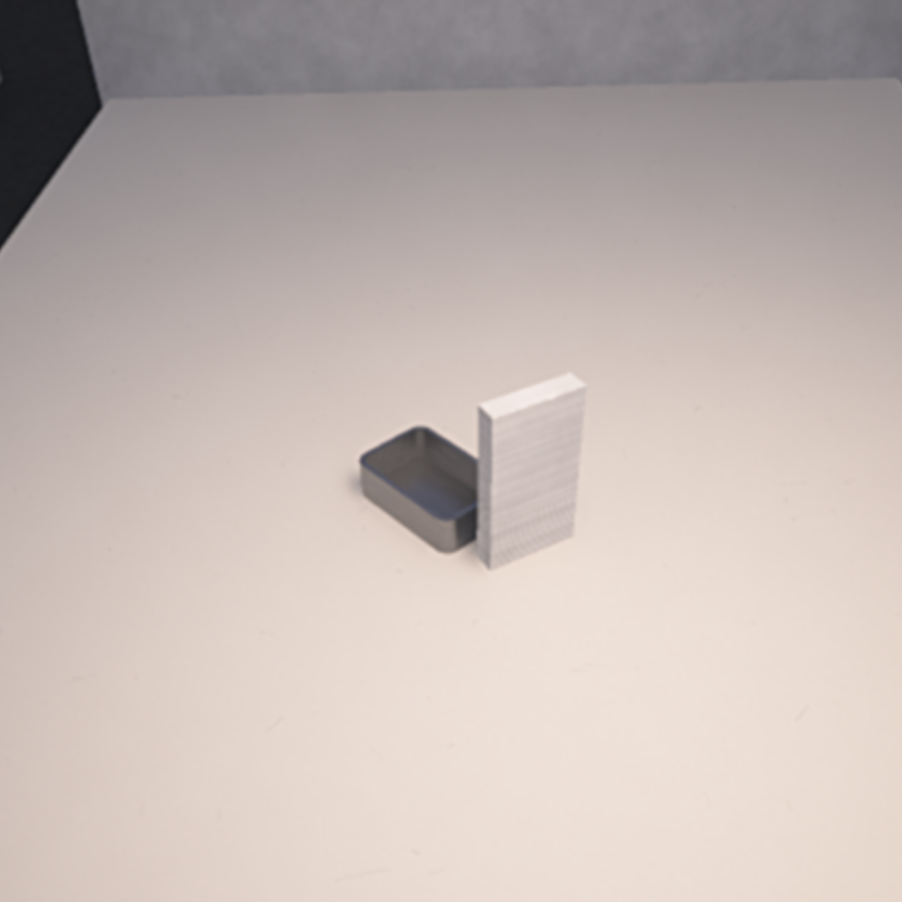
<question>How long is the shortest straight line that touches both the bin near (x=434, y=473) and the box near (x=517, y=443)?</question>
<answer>Approximately 0.6 inches</answer>
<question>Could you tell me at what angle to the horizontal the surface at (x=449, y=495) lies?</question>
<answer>Approximately 0°</answer>
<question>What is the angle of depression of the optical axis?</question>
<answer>Approximately 37°</answer>
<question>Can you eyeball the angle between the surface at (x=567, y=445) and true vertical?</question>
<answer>Approximately 0°</answer>
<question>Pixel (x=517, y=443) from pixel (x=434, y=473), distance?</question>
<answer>Approximately 5.9 inches</answer>
